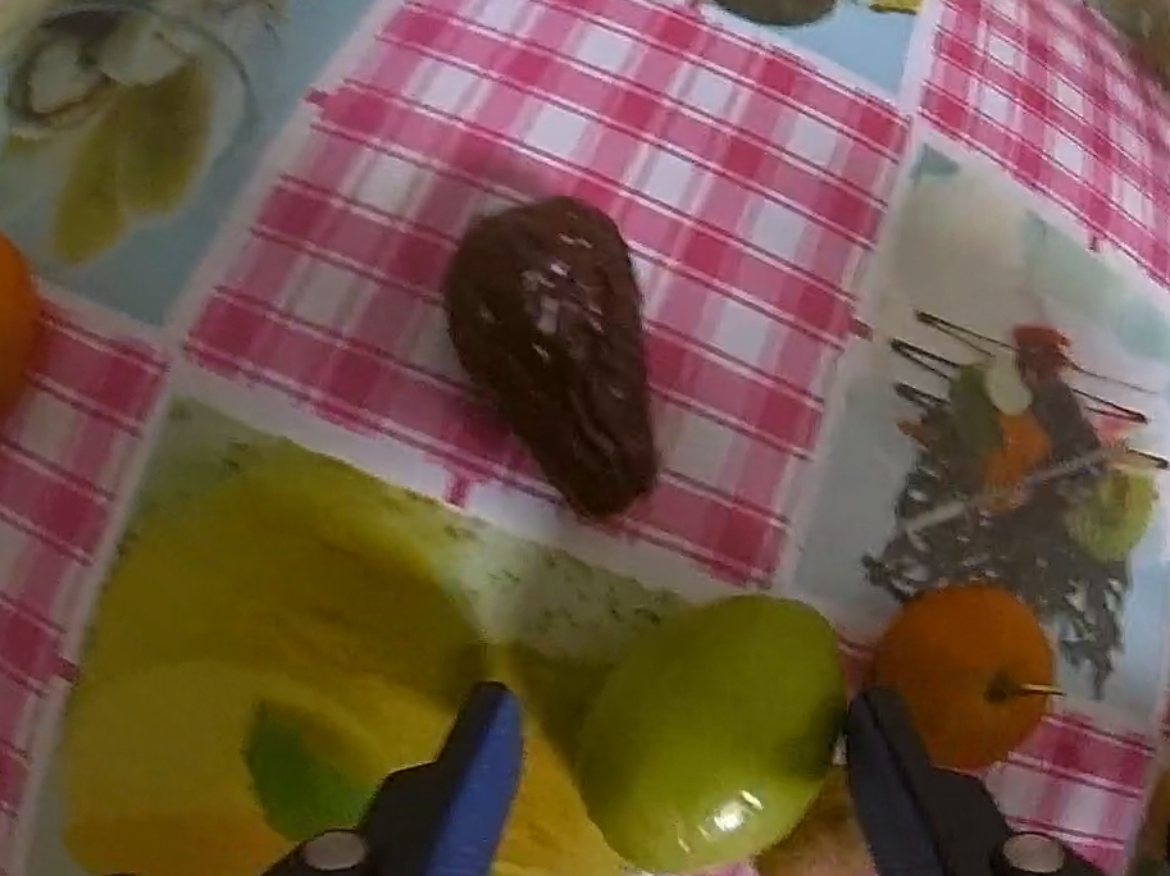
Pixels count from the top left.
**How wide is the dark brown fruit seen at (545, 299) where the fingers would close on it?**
2.9 cm.

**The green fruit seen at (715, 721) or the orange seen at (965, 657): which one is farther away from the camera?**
The orange.

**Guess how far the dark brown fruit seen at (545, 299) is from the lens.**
11.7 cm.

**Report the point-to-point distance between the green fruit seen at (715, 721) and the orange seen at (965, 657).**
5.1 cm.

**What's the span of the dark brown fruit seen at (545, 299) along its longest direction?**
4.9 cm.

